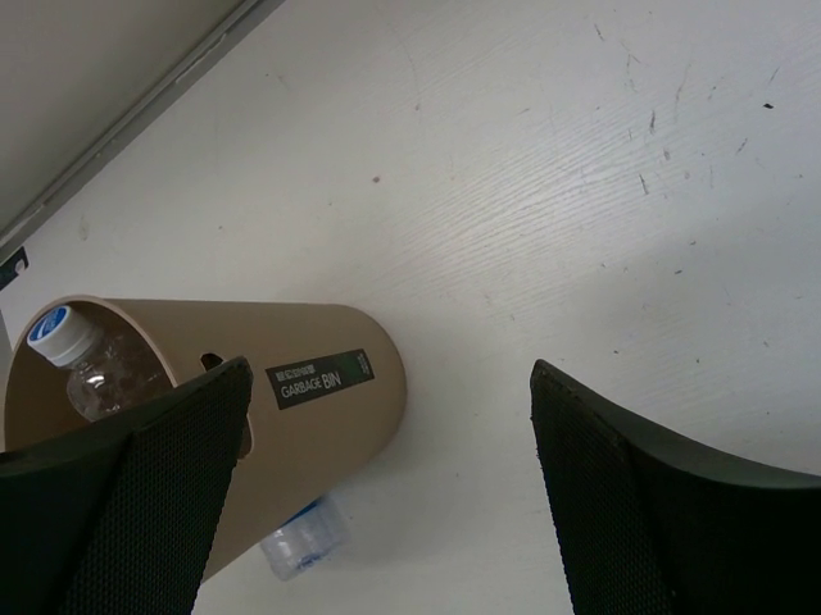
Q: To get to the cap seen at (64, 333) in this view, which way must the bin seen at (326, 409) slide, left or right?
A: Left.
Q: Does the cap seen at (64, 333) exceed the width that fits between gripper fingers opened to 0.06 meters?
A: No.
